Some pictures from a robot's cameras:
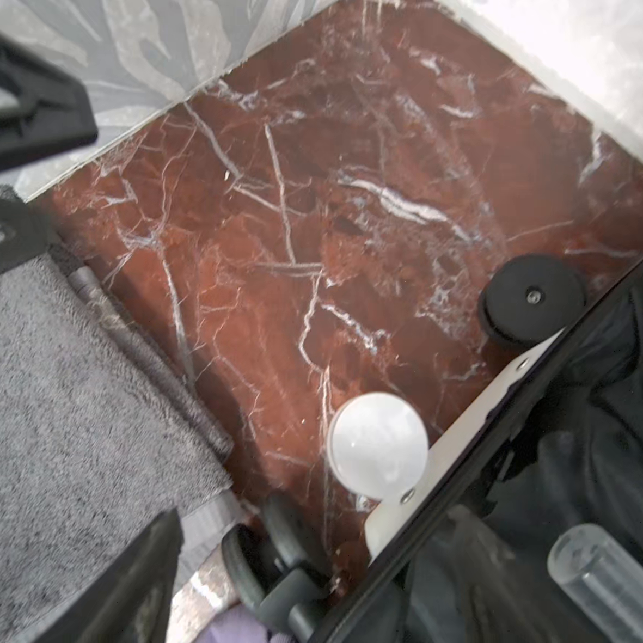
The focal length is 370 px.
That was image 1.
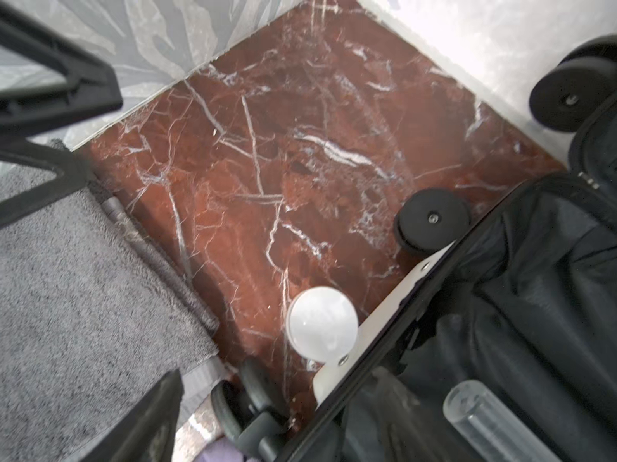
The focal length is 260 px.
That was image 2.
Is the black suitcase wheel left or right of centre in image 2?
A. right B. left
A.
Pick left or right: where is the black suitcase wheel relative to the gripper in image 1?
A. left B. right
B.
